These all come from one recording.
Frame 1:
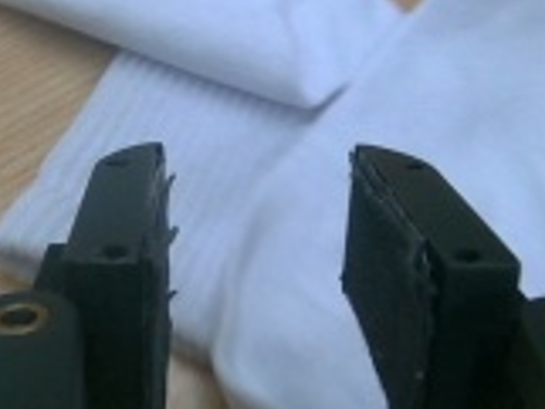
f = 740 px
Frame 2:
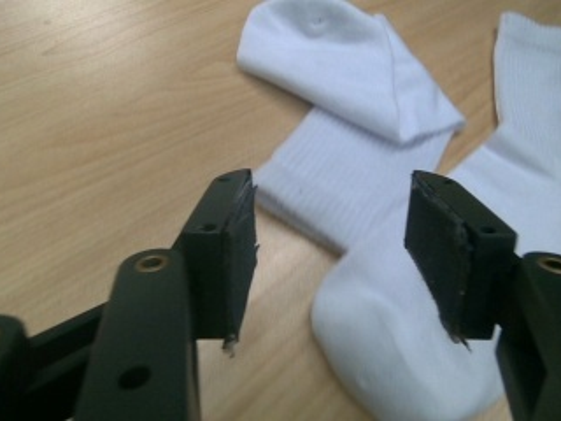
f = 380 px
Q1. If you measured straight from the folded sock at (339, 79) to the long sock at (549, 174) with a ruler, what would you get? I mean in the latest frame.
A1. 12.5 centimetres

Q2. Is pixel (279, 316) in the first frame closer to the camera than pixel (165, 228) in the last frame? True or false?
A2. true

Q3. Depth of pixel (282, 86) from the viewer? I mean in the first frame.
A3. 17.3 centimetres

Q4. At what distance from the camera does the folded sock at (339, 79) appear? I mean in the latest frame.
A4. 19.6 centimetres

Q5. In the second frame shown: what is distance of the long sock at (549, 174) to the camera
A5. 19.5 centimetres

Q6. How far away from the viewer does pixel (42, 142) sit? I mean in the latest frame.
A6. 18.2 centimetres

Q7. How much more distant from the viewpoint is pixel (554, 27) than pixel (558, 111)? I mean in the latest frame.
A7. 3.3 centimetres

